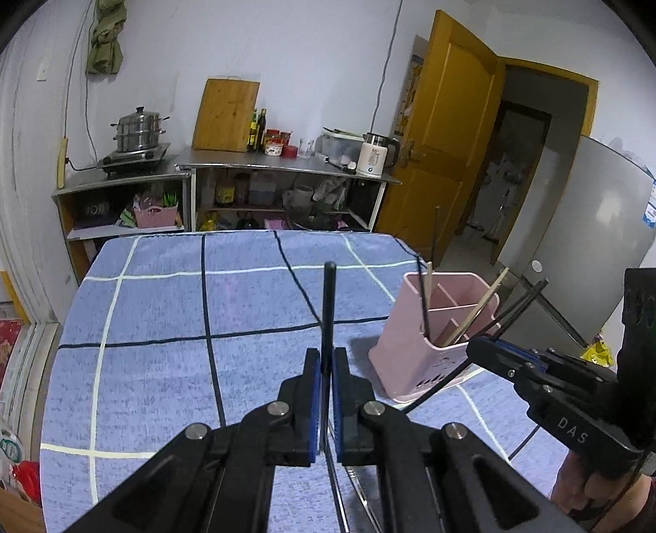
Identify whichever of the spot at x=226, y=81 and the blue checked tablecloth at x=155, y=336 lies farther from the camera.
the spot at x=226, y=81

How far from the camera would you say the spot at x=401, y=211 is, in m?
approx. 1.716 m

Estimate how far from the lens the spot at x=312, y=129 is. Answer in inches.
approx. 60.7 in

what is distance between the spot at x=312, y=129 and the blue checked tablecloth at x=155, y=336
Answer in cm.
approx. 158.1 cm

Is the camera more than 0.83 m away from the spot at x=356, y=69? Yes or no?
yes

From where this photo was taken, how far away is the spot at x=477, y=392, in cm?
approx. 33.4 cm

